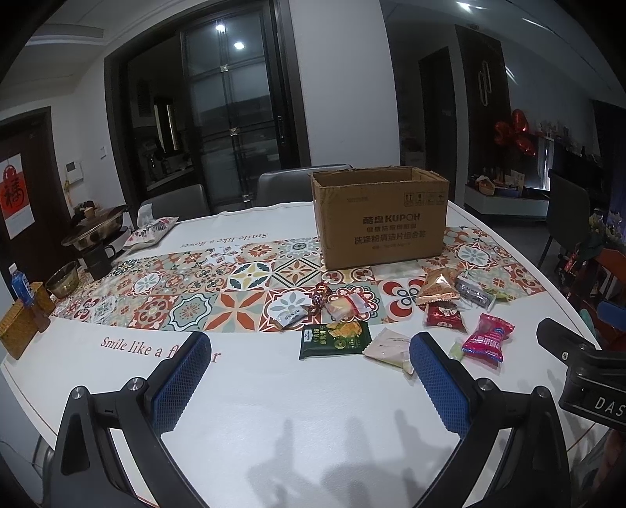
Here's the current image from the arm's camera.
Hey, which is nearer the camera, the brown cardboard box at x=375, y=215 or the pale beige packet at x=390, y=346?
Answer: The pale beige packet.
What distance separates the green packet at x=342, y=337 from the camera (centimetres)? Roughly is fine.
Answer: I'd say 29 cm.
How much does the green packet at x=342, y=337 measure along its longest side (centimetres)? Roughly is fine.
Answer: I'd guess 9 cm.
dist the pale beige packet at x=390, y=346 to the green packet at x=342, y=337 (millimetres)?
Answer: That's roughly 61 mm.
